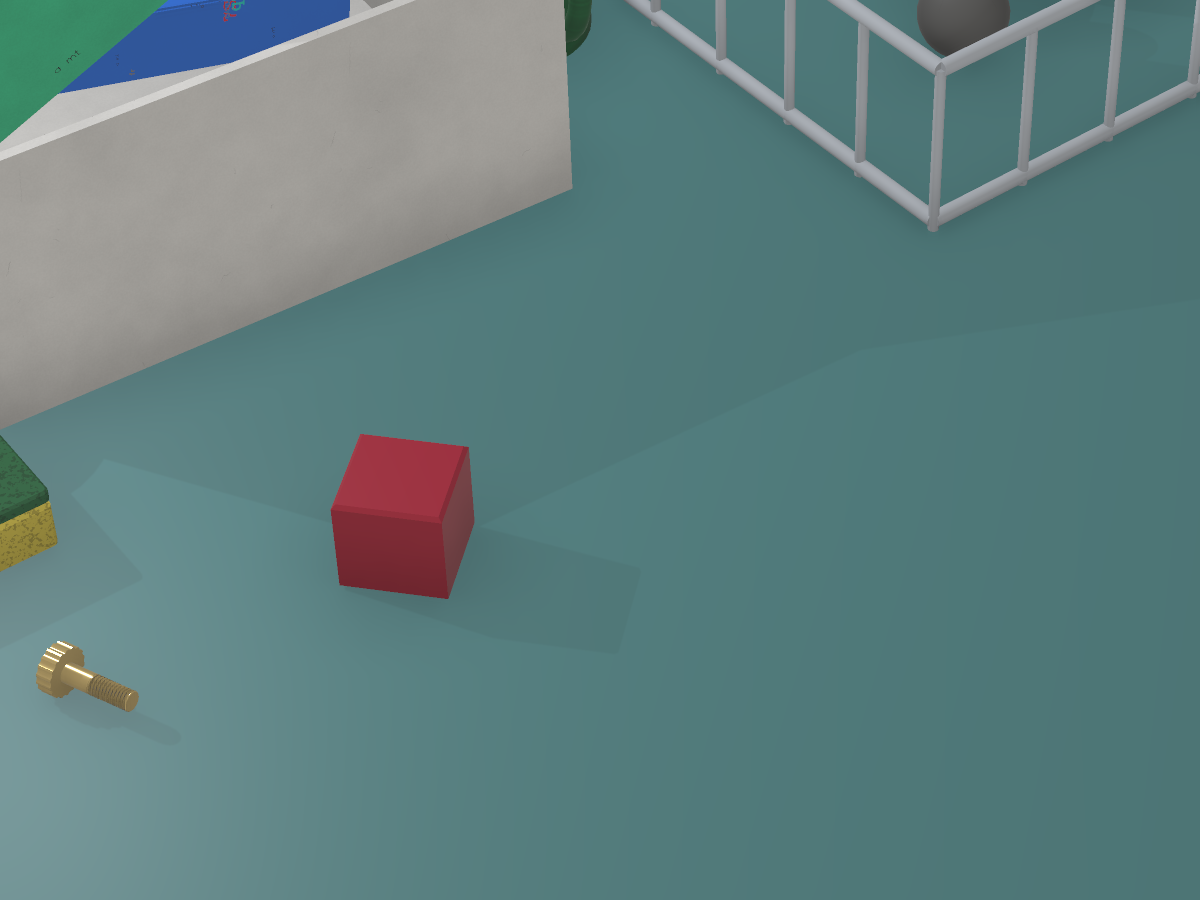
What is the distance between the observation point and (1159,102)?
1.37 m

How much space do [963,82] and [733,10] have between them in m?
0.11

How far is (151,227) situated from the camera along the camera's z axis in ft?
4.05

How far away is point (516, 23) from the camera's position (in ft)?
4.19

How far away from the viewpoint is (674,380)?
1.26 meters

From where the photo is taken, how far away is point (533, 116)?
131.2 cm

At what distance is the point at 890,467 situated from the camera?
121.8 cm

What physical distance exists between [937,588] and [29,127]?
1.517 feet

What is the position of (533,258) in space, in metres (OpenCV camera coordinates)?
(-0.027, -0.077, 1.316)

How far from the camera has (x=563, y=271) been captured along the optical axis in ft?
4.29

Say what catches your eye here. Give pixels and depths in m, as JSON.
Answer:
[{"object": "bolt", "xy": [72, 674], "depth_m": 1.134}]

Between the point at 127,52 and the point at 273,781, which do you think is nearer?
the point at 273,781

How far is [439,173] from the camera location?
130.1 cm

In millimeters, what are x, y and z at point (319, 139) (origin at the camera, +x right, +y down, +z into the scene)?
(-108, -119, 1255)

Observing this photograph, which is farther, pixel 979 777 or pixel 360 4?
pixel 360 4

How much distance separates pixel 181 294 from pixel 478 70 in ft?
0.48

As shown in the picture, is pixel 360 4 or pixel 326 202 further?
pixel 360 4

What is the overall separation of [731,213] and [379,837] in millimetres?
355
